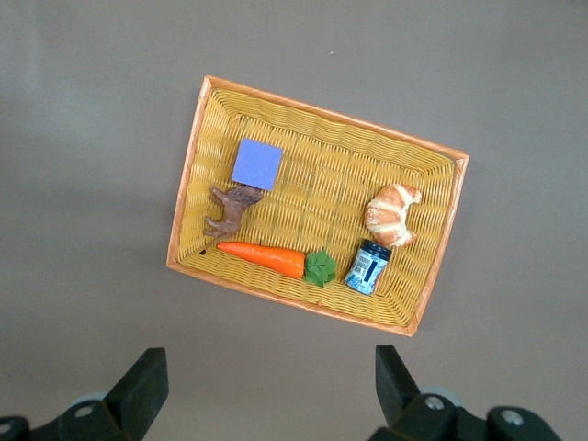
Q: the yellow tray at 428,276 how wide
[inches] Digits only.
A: 15.5
